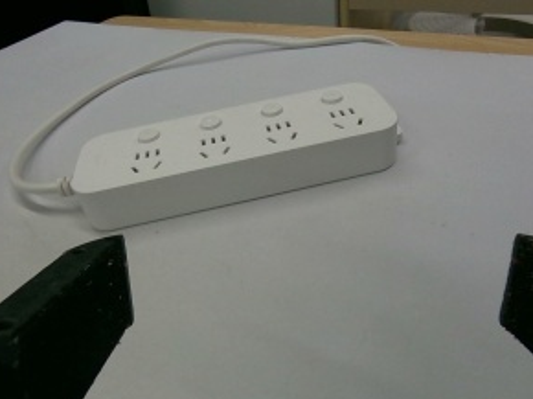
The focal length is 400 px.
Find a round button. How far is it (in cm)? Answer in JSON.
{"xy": [212, 122], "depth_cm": 26.5}
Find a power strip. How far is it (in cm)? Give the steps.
Location: (173, 168)
Opposite edges: (71, 189), (395, 121)
Size in pixels = √((395 - 71)² + (189 - 121)²) = 331 px
Real size ≈ 19.6 cm
Distance from the camera = focal length · real size / size in pixels = 400 · 19.6 / 331 = 23.7 cm
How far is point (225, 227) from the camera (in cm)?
23.7
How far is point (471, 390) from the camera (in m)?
0.153
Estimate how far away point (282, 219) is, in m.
0.236
